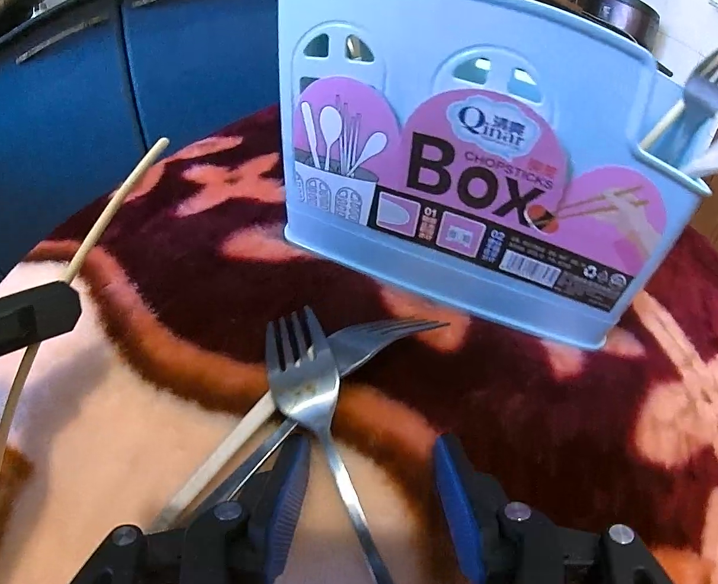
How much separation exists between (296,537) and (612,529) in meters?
0.091

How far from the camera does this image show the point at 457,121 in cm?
11.7

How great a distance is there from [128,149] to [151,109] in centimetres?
7.7

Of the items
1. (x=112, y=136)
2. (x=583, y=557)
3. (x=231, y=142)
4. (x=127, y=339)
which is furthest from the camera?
(x=112, y=136)

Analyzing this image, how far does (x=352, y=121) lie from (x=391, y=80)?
0.080ft

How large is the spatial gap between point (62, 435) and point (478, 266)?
197mm

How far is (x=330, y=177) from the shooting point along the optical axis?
160 millimetres

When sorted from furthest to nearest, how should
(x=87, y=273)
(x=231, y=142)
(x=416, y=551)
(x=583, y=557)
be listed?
(x=231, y=142) → (x=87, y=273) → (x=416, y=551) → (x=583, y=557)

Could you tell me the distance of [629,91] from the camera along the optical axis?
8.1 centimetres

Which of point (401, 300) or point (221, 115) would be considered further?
point (221, 115)

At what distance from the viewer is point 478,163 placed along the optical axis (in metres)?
0.124

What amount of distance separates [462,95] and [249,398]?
5.23 inches

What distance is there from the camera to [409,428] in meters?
0.120

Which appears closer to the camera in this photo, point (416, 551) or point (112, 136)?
point (416, 551)

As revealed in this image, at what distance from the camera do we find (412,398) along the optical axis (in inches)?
5.08

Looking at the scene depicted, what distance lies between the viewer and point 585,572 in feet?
0.168

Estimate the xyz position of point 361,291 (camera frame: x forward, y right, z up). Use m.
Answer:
(0.172, 0.001, 0.000)

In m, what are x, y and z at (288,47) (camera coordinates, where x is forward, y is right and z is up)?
(0.127, -0.030, 0.105)

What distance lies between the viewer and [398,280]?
178mm

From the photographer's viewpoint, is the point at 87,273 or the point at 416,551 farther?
the point at 87,273

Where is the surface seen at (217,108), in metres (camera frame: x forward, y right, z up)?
(0.523, -0.235, 0.316)

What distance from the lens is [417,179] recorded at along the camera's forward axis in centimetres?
14.1

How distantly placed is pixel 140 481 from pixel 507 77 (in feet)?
0.614
